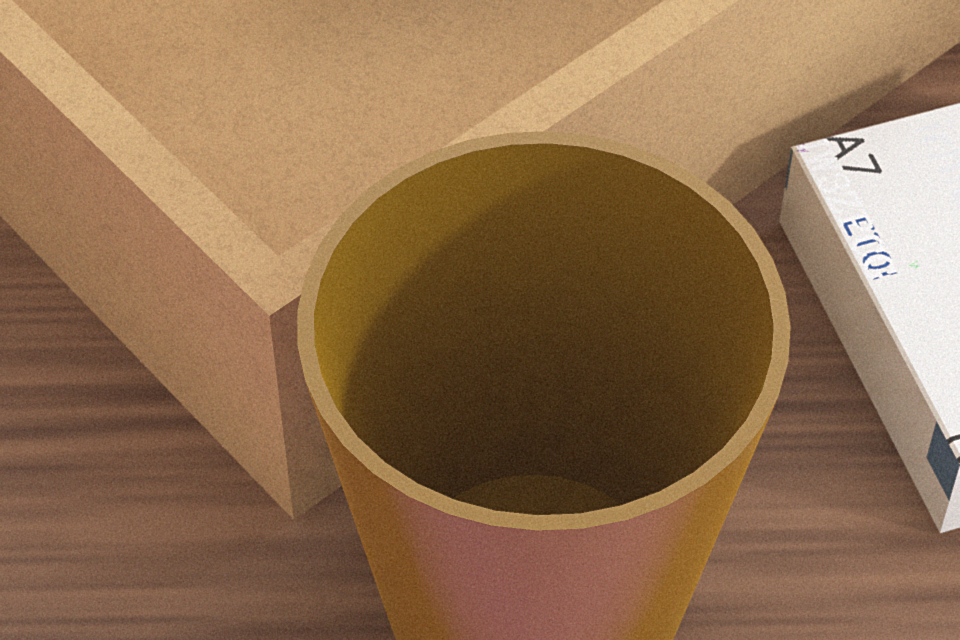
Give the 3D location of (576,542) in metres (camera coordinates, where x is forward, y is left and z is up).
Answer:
(0.413, -0.016, -0.038)

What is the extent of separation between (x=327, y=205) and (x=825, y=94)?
0.12 m

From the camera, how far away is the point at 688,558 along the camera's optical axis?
446 millimetres

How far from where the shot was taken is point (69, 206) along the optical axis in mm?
528

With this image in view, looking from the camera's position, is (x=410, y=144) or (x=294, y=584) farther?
(x=410, y=144)

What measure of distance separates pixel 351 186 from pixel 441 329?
9.9cm

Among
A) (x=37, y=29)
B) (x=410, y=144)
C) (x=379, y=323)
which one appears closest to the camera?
(x=379, y=323)

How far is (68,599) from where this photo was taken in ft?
1.69

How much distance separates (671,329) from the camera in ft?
1.57

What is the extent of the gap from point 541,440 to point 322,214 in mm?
89

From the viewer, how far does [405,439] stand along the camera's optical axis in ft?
1.63

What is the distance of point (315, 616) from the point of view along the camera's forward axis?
512 mm

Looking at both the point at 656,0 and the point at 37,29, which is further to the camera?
the point at 656,0

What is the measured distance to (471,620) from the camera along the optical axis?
45.0cm

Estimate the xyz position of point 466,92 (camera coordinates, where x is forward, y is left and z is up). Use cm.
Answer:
(59.5, 0.3, 5.6)

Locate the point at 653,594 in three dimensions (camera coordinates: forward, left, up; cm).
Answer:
(44.9, -3.2, -5.1)

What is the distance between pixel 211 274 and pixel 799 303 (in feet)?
0.50

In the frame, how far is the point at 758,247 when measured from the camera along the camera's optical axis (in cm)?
44.3

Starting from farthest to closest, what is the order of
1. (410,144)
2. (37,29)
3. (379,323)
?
(410,144)
(37,29)
(379,323)

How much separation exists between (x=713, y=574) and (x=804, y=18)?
0.13m

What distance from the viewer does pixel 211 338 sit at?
19.72 inches

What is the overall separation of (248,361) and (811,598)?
13.0 centimetres

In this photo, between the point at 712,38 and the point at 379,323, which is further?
the point at 712,38
